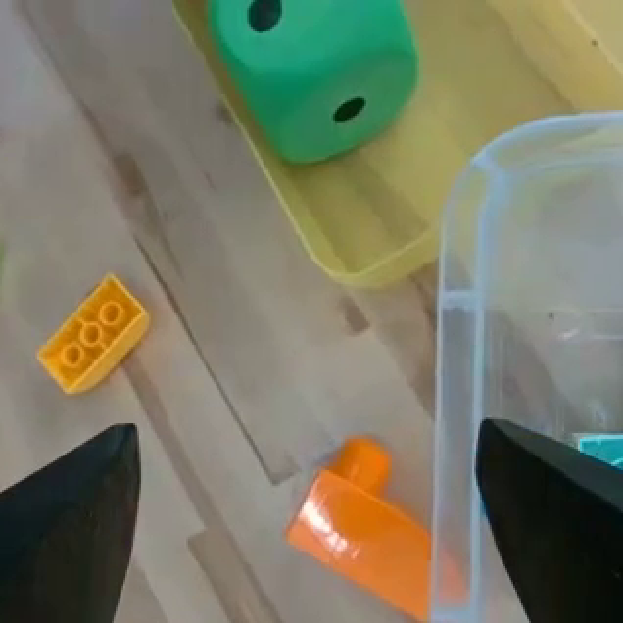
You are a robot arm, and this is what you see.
1. is a 50 mm opening between the fingers too small for the yellow block near (x=102, y=330)? (Y/N)
N.
2. Which direction, right or left, gets the yellow block near (x=102, y=330) over to the green block near (x=320, y=57)?
Right.
3. Is the yellow block near (x=102, y=330) sitting left or right of the orange block near (x=351, y=529) in the photo?
Left.
4. Which direction in the image, down or up, should the yellow block near (x=102, y=330) be moved toward the green block near (x=320, y=57)?
Up.
5. Compared to the orange block near (x=351, y=529), is the green block near (x=320, y=57) down or up on screen?
Up.
